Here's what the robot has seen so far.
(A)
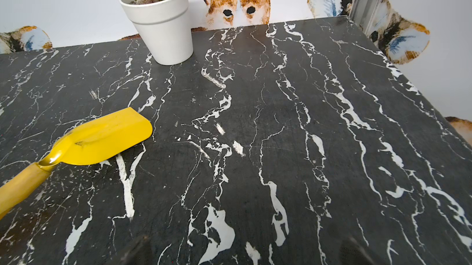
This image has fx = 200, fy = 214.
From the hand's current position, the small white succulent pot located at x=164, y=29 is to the left.
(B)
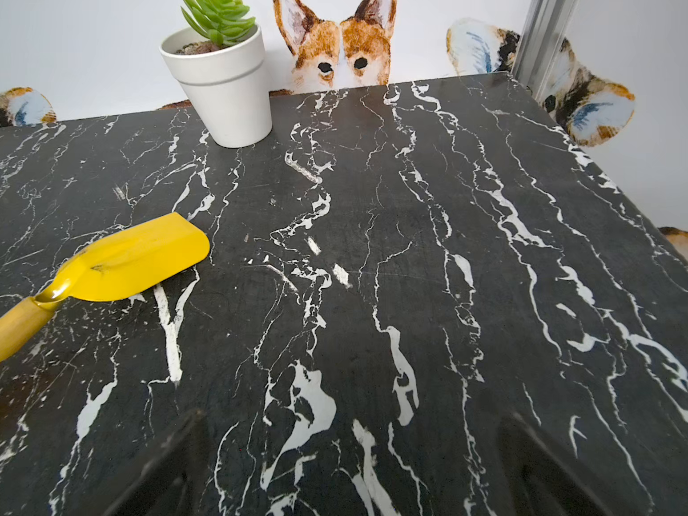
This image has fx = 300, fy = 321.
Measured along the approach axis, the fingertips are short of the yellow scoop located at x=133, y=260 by 11.4 cm.
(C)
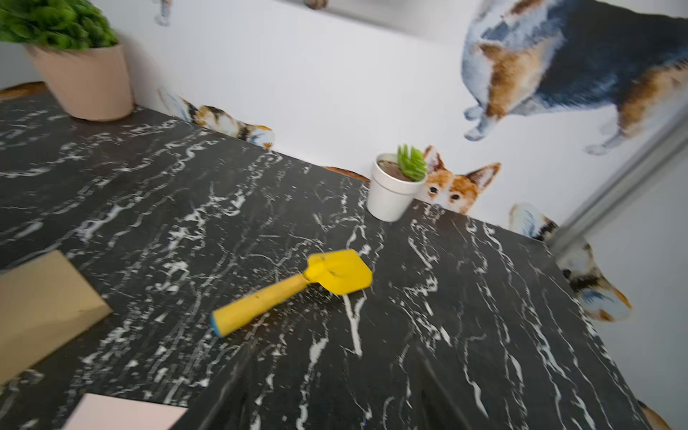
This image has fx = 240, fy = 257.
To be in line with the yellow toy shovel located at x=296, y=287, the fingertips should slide 4.4 cm to the left.
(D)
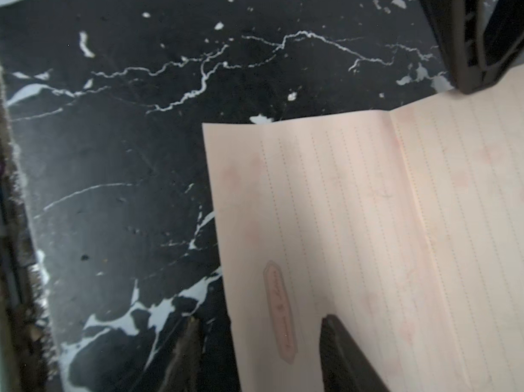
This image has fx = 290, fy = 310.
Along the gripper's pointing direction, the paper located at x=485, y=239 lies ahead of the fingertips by 4.2 cm.
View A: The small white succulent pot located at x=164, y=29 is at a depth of 27.1 cm.
